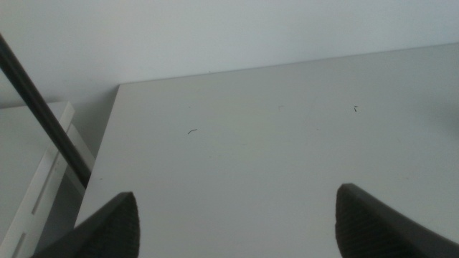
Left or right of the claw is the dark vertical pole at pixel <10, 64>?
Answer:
Left.
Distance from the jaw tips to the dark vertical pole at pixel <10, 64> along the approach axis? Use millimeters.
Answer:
About 238 mm.
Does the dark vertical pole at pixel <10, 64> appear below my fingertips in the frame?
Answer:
No.
